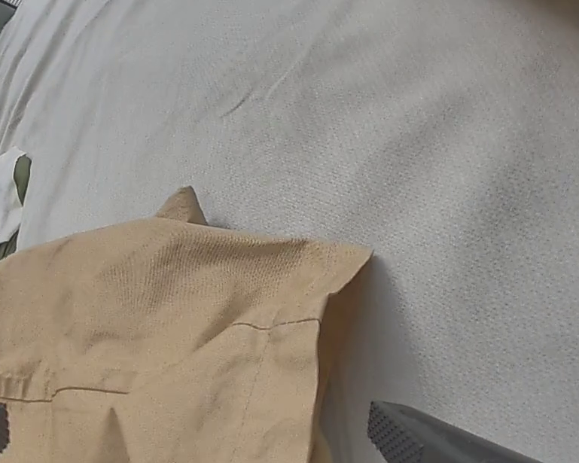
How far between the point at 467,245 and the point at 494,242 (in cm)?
1.1

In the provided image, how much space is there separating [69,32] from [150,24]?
270 mm

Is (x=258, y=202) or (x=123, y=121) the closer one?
(x=258, y=202)

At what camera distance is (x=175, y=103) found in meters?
0.292

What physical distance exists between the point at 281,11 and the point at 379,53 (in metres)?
0.089

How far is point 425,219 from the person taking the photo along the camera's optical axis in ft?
0.560

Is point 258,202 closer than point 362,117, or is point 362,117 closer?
point 362,117

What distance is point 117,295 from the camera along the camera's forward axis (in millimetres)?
192

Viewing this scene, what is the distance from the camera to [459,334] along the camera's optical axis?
0.152 metres

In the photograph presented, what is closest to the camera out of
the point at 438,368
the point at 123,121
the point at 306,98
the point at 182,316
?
the point at 438,368

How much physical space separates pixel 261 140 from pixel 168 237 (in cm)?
8.3

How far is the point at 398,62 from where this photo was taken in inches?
7.49

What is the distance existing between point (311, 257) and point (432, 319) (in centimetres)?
6.1

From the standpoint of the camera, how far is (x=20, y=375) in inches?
7.11

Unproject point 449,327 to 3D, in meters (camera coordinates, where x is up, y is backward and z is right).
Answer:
(-0.038, -0.155, 0.065)

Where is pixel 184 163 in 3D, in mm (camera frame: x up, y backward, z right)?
(49, -271, -74)

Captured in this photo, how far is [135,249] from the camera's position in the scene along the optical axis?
201 mm

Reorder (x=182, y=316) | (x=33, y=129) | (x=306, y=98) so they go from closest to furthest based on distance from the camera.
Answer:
(x=182, y=316) < (x=306, y=98) < (x=33, y=129)

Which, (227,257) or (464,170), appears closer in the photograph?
(464,170)

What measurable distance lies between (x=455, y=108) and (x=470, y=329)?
0.306 ft

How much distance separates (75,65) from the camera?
44.3 centimetres

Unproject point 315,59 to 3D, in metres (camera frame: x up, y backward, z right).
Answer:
(0.101, -0.222, 0.018)

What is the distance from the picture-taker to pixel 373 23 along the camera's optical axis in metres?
0.203
